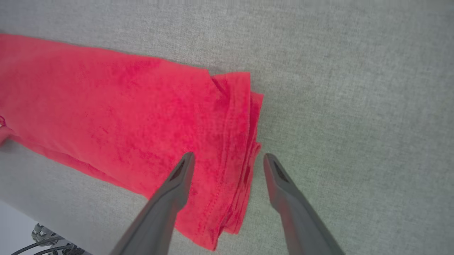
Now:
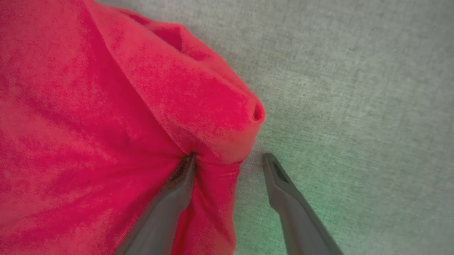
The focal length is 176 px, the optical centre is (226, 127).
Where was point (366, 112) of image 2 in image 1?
[339, 96]
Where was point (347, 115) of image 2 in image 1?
[326, 99]
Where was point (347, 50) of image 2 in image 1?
[323, 57]
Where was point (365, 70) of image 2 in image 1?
[337, 69]
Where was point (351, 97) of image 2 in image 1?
[328, 87]
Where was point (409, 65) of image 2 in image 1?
[368, 64]
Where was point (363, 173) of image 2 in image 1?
[342, 138]
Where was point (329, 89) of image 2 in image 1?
[313, 82]
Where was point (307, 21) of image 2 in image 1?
[295, 41]
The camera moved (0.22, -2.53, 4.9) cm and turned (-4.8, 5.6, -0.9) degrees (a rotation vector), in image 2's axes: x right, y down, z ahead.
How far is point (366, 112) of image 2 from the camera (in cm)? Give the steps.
In image 1: (339, 96)
Lens distortion: small
With the camera's turn undone = (339, 96) rotated by (4.8, -5.6, 0.9) degrees = (318, 84)
Shift in x = 318 - 366 = -48 px
Pixels from centre = 318 - 226 = 92 px
Depth = (focal length * move right - pixels from centre * move ahead) / shift = (176 * 0.22 - 92 * 4.9) / (-48) = (38.72 - 450.8) / (-48) = -412.08 / (-48) = 8.6 cm
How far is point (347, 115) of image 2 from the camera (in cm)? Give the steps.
In image 1: (326, 99)
Lens distortion: small
With the camera's turn undone = (326, 99) rotated by (4.8, -5.6, 0.9) degrees = (306, 87)
Shift in x = 306 - 347 = -41 px
Pixels from centre = 306 - 226 = 80 px
Depth = (focal length * move right - pixels from centre * move ahead) / shift = (176 * 0.22 - 80 * 4.9) / (-41) = (38.72 - 392) / (-41) = -353.28 / (-41) = 8.6 cm
